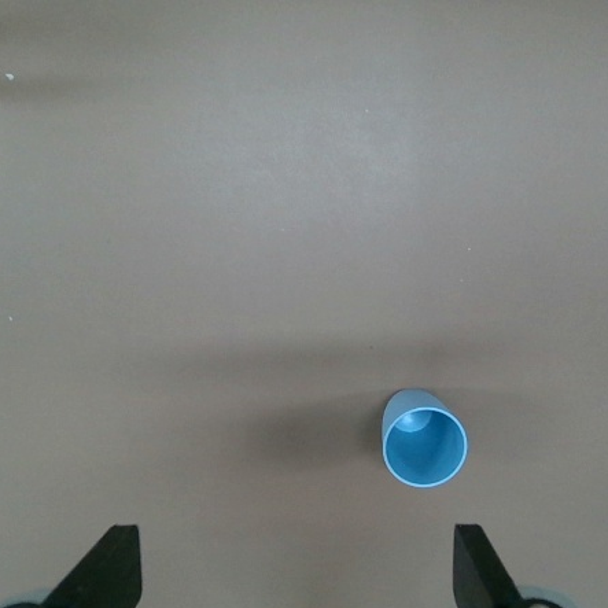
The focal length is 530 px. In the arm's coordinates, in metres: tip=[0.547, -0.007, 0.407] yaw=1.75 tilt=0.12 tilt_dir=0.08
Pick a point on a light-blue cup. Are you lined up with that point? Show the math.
Light-blue cup: at (424, 438)
Going straight down, the gripper lands at: (327, 311)
Gap right in the image ≈ 0.102 m
Gap up in the image ≈ -0.135 m
Image right, in the arm's axes = (cos(yaw), sin(yaw)) = (cos(1.75), sin(1.75)) = (-0.178, 0.984)
Image up, in the arm's axes = (-sin(yaw), cos(yaw)) = (-0.984, -0.178)
Move = gap right · image right + gap up · image up = 0.102 · (-0.178, 0.984) + (-0.135) · (-0.984, -0.178) = (0.115, 0.124) m
New position = tip + move = (0.547, -0.007) + (0.115, 0.124) = (0.662, 0.117) m
Length of the move = √(0.115² + 0.124²) = 0.169 m
Lined up (within 0.02 m)? 0.169 ≥ 0.02, so no
